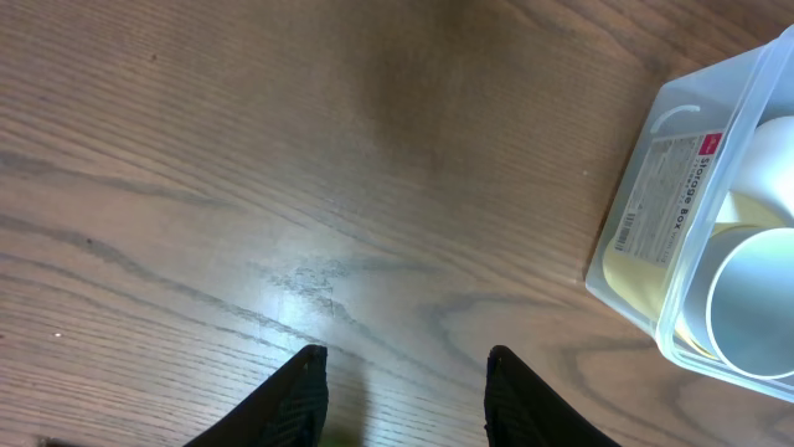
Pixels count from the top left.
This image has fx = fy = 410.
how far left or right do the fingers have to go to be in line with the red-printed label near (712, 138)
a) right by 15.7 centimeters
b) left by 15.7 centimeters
a

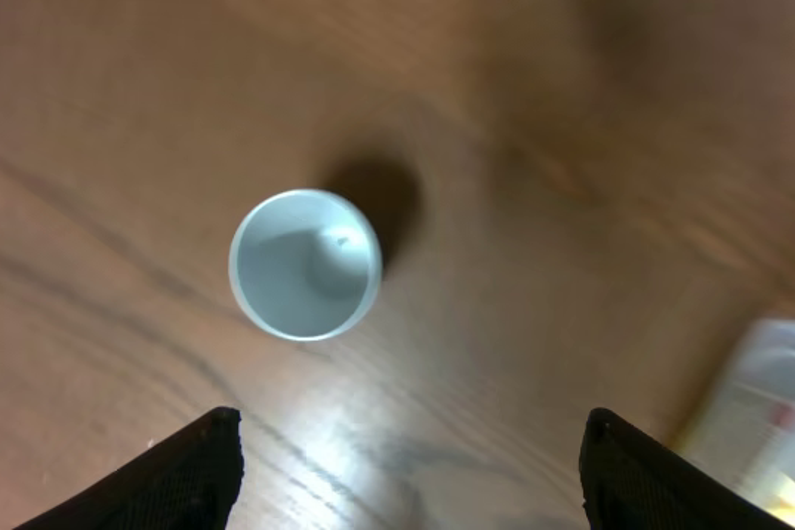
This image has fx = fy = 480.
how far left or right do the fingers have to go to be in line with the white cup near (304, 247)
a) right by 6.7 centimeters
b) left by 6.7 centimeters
b

